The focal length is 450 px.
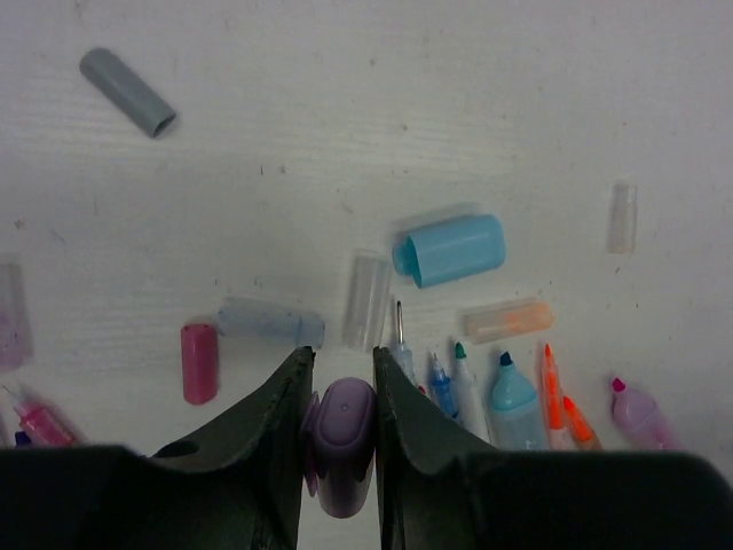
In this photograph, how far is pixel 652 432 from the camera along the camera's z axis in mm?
246

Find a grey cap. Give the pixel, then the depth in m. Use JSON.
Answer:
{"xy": [128, 92], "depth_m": 0.151}

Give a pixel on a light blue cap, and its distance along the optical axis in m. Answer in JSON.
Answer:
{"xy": [449, 248], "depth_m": 0.181}

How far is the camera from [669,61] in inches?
8.05

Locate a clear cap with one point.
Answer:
(367,300)

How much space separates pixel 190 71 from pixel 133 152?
0.036 metres

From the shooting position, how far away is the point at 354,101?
175mm

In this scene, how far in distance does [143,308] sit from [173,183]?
50mm

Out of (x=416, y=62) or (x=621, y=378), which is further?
(x=621, y=378)

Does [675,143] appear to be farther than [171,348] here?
Yes

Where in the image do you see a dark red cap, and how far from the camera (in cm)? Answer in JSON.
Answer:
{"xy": [197, 361], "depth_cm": 17.6}

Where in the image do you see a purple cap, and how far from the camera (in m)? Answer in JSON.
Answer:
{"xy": [340, 441], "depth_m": 0.103}

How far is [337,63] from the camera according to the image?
0.171 meters

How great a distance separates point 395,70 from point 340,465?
14.6cm

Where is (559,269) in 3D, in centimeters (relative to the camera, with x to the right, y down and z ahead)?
(8.9, -0.4, 21.3)

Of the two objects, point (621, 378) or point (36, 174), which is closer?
point (36, 174)

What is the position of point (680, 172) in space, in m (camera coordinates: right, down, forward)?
(0.152, -0.053, 0.219)

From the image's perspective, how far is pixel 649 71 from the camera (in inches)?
8.00

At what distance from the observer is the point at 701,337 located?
0.245 metres

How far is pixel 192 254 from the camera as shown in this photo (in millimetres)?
172

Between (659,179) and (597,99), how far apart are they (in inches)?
2.10

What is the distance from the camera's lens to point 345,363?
0.646ft
